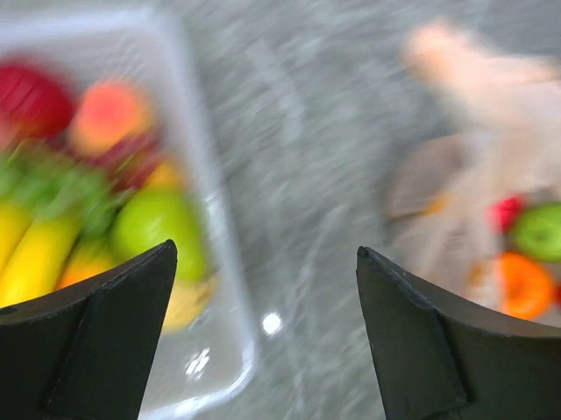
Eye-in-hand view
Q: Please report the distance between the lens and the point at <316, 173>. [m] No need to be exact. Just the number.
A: 0.42
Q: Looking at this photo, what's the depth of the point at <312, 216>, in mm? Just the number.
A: 416
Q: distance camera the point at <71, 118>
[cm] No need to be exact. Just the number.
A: 31
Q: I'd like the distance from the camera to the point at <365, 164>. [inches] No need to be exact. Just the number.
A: 17
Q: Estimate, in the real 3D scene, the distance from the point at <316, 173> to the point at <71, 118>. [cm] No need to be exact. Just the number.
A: 26
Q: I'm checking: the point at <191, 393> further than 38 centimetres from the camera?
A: no
